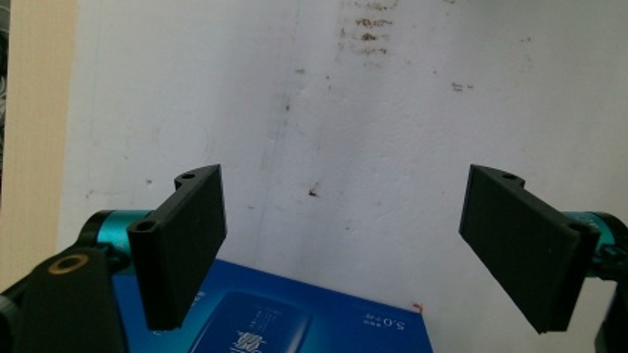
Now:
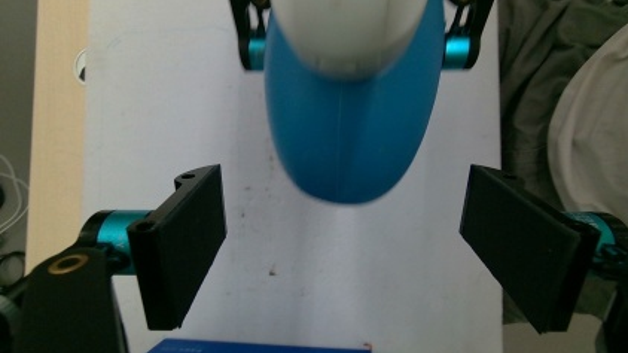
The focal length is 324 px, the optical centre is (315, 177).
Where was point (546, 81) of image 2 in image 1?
out of view
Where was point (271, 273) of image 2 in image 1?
[312, 192]
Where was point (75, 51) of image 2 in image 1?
out of view
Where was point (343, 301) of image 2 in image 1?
[399, 247]
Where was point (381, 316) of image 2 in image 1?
[446, 276]
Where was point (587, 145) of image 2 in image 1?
out of view
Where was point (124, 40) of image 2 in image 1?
out of view
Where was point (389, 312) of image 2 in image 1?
[457, 273]
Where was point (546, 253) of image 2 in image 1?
on the gripper
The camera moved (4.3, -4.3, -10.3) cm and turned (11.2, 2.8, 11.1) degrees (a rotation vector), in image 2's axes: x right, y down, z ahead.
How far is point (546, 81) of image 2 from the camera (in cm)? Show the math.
Match in image 1: out of view, so can't triangulate
Depth by eye ≈ 39.7 cm
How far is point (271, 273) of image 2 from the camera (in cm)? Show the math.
Match in image 1: (312, 192)
Lens distortion: small
With the camera's turn undone = (312, 192) rotated by (-11.2, -2.8, -11.1) degrees = (305, 258)
Parallax in x = 305 − 271 = 34 px
Pixels from centre = 305 − 315 = -10 px
Depth = (focal length × move right − pixels from centre × move ahead) ÷ parallax = (324 × 4.3 − (-10) × (-10.3)) ÷ 34 = (1393.2 − 103) ÷ 34 = 1290.2 ÷ 34 = 37.9 cm
